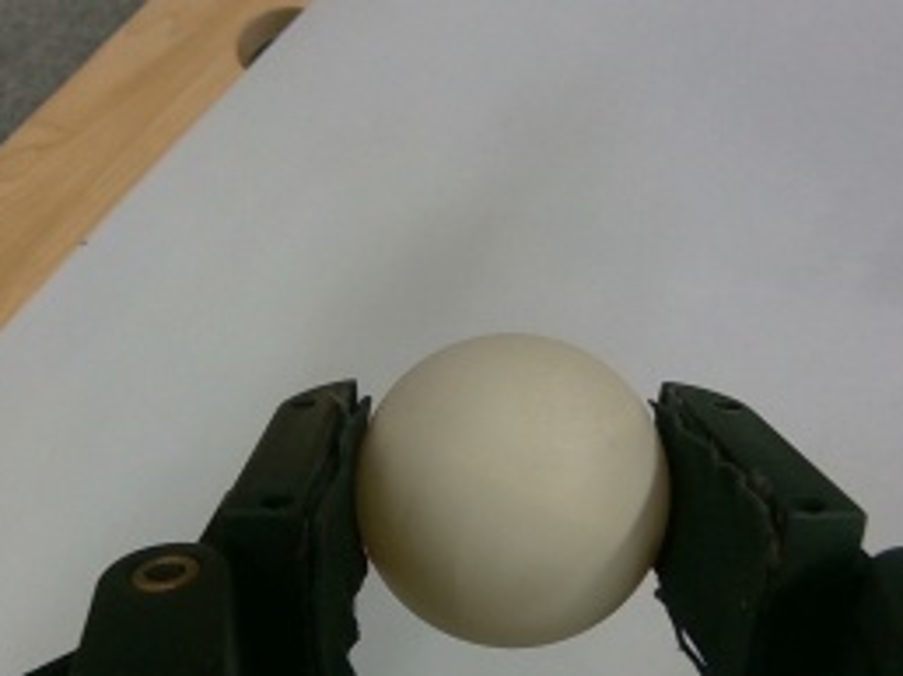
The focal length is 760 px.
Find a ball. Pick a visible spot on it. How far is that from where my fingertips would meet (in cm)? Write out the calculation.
Where the fingertips would meet: pixel (502, 471), depth ≈ 11.4 cm
Ball: pixel (512, 474), depth ≈ 8.7 cm
Ahead = object depth − fingertip depth = 8.7 − 11.4 = -2.7 cm
Right of the fingertips ≈ -0.1 cm
Down from the fingertips ≈ -0.1 cm
Straight-line distance = √(ahead² + right² + down²) = √((-2.7)² + (-0.1)² + (-0.1)²) = 2.7 cm
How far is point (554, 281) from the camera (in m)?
0.32
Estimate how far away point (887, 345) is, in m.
0.30
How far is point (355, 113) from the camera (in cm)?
35.6
